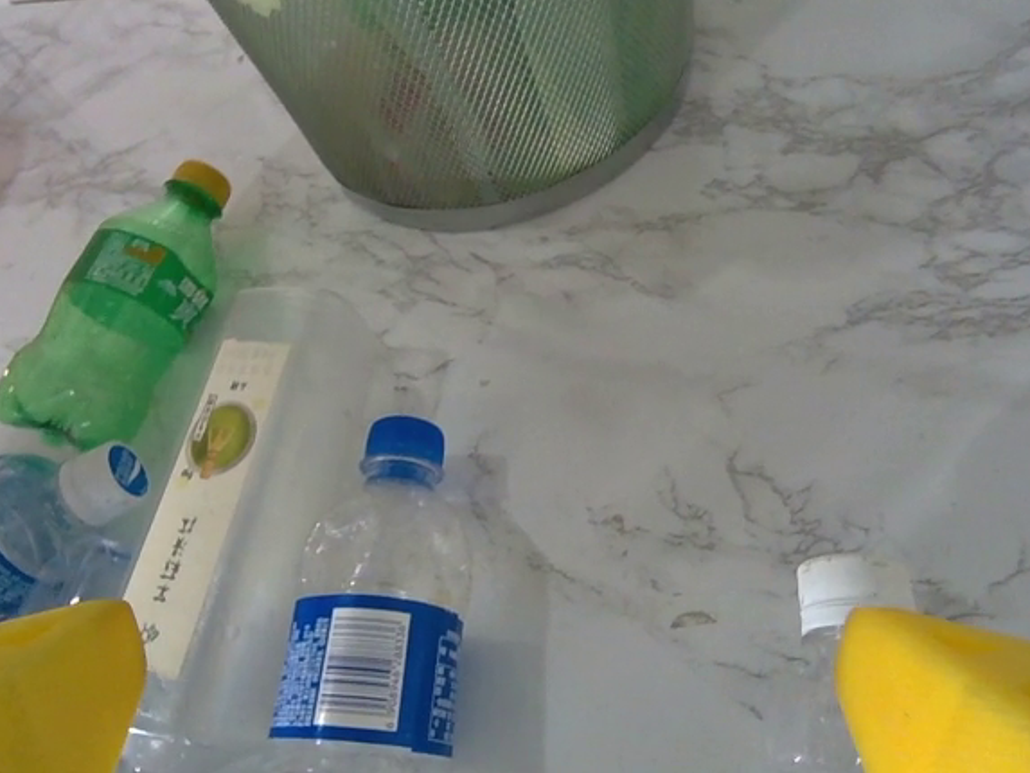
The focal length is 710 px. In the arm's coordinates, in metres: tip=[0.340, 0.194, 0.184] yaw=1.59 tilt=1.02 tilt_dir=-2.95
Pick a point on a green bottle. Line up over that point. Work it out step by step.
Green bottle: at (135, 292)
Going straight down, the gripper lands at: (629, 745)
Gap right in the picture ≈ -0.202 m
Gap up in the picture ≈ 0.186 m
Picture right, in the arm's axes = (cos(yaw), sin(yaw)) = (cos(1.59), sin(1.59)) = (-0.019, 1.000)
Picture up, in the arm's axes = (-sin(yaw), cos(yaw)) = (-1.000, -0.019)
Move = gap right × picture right + gap up × picture up = -0.202 × (-0.019, 1.000) + 0.186 × (-1.000, -0.019) = (-0.182, -0.206) m
New position = tip + move = (0.340, 0.194) + (-0.182, -0.206) = (0.158, -0.012) m
Distance to move = √((-0.182)² + (-0.206)²) = 0.275 m
Lined up before the move (within 0.02 m)? 0.275 ≥ 0.02, so no
